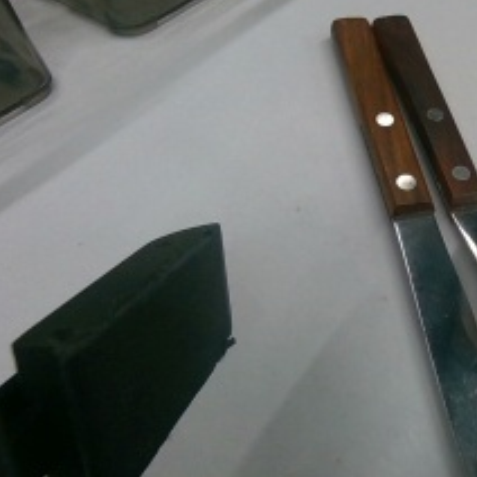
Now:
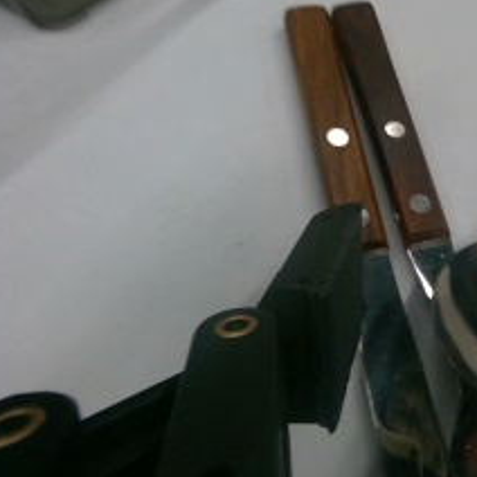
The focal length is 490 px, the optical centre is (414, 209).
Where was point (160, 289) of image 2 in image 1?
[228, 244]
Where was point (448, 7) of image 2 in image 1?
[473, 25]
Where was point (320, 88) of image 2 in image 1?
[367, 81]
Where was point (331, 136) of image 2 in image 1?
[380, 118]
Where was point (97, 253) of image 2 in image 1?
[170, 213]
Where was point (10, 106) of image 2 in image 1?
[91, 95]
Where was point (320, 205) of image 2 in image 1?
[368, 179]
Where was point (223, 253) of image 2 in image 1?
[283, 216]
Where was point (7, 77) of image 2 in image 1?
[89, 72]
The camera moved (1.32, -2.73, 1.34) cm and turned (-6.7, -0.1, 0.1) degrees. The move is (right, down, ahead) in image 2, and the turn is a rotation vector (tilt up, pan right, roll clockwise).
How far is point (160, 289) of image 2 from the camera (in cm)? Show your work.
Match in image 1: (228, 244)
Lens distortion: small
Corrected for the turn = (228, 244) rotated by (6.7, 0.1, -0.1) degrees = (229, 187)
Disparity in y = 187 − 289 = -102 px
Pixels from centre = 187 − 209 = -22 px
Depth = (focal length × move down − pixels from centre × move ahead) ÷ disparity = (490 × (-2.73) − (-22) × 1.34) ÷ (-102) = (-1337.7 − (-29.48)) ÷ (-102) = -1308.22 ÷ (-102) = 12.8 cm
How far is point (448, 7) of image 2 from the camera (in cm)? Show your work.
Match in image 1: (473, 25)
Lens distortion: small
Corrected for the turn = (473, 25) rotated by (6.7, 0.1, -0.1) degrees = (477, -44)
Disparity in y = -44 − 7 = -51 px
Pixels from centre = -44 − 209 = -253 px
Depth = (focal length × move down − pixels from centre × move ahead) ÷ disparity = (490 × (-2.73) − (-253) × 1.34) ÷ (-51) = (-1337.7 − (-339.02)) ÷ (-51) = -998.68 ÷ (-51) = 19.6 cm
